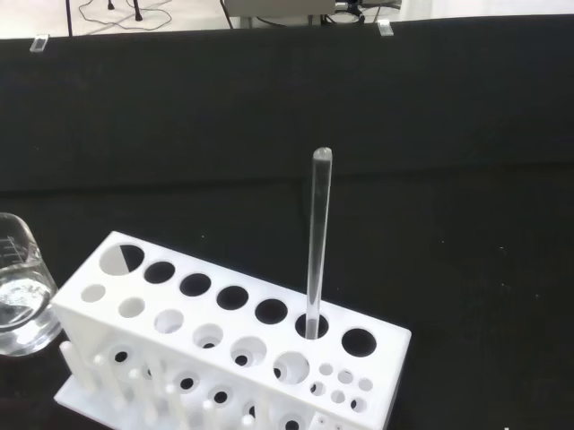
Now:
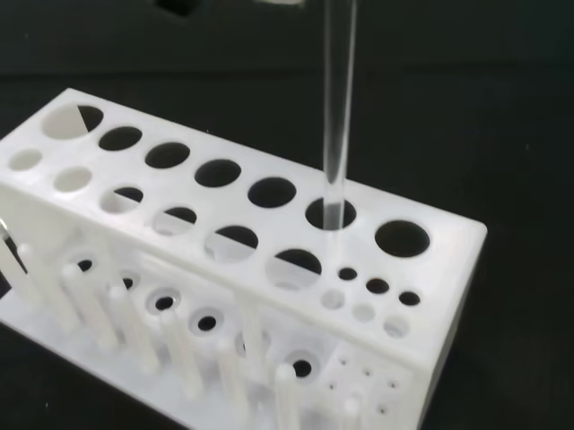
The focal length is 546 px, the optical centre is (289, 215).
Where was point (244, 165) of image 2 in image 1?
[250, 290]
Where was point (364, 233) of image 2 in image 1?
[334, 339]
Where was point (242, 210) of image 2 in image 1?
[253, 326]
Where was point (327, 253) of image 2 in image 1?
[312, 355]
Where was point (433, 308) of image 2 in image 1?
[380, 391]
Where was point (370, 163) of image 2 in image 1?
[331, 259]
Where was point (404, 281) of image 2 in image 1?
[361, 373]
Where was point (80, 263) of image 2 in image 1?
[118, 355]
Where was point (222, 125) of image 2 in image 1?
[215, 230]
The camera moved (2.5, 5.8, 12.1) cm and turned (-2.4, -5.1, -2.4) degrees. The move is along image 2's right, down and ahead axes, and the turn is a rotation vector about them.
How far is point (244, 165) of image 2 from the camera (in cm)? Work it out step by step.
Same point in image 1: (250, 290)
Lens distortion: small
Without the rotation = (250, 290) rotated by (2.4, 5.1, 2.4) degrees = (296, 266)
Shift in y = 266 - 165 = 101 px
Pixels from centre = 266 - 215 = 51 px
Depth = (focal length · move down - pixels from centre · move ahead) / shift = (546 · 5.8 - 51 · 12.1) / 101 = (3166.8 - 617.1) / 101 = 2549.7 / 101 = 25.2 cm
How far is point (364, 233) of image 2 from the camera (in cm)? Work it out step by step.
Same point in image 1: (334, 339)
Lens distortion: small
Without the rotation = (334, 339) rotated by (2.4, 5.1, 2.4) degrees = (378, 319)
Shift in y = 319 - 233 = 86 px
Pixels from centre = 319 - 215 = 104 px
Depth = (focal length · move down - pixels from centre · move ahead) / shift = (546 · 5.8 - 104 · 12.1) / 86 = (3166.8 - 1258.4) / 86 = 1908.4 / 86 = 22.2 cm
